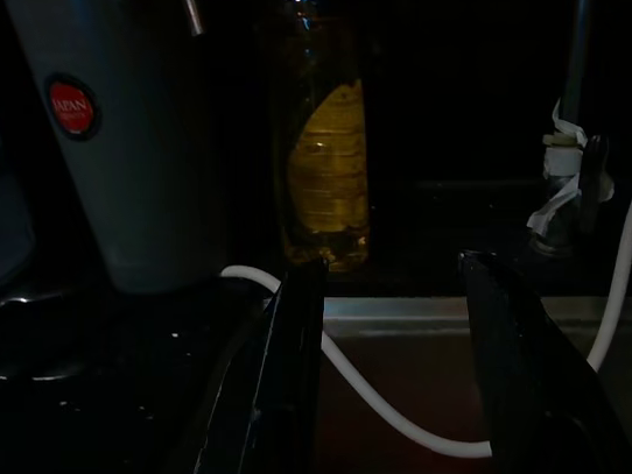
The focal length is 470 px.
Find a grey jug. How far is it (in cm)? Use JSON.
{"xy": [104, 37], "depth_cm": 31.1}
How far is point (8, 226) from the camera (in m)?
0.42
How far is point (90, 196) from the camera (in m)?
0.36
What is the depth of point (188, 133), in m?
0.36
